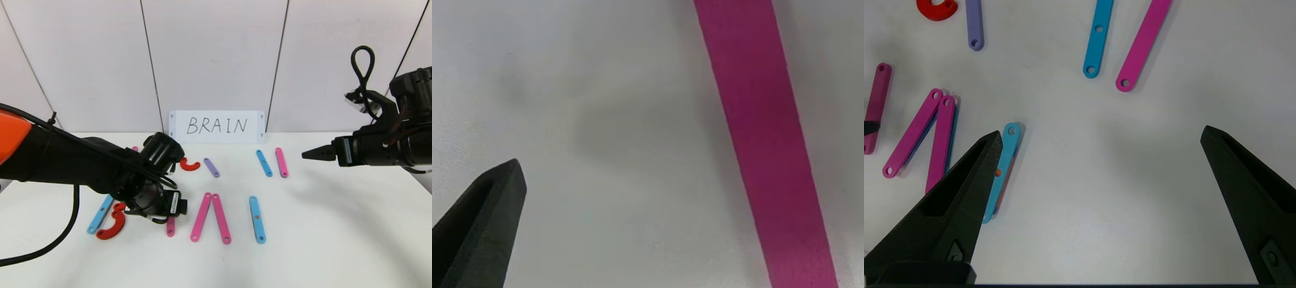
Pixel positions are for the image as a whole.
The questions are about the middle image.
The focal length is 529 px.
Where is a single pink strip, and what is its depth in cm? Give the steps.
Location: (765, 121)
Opposite edges: (727, 124), (796, 105)
Apparent size = √((796 − 727)² + (124 − 105)²) = 72 px
Real size ≈ 1.8 cm
Distance = focal length × real size / apparent size = 529 × 1.8 / 72 = 13.2 cm
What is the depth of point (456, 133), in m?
0.14
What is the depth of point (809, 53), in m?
0.14
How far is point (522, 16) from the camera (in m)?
0.13
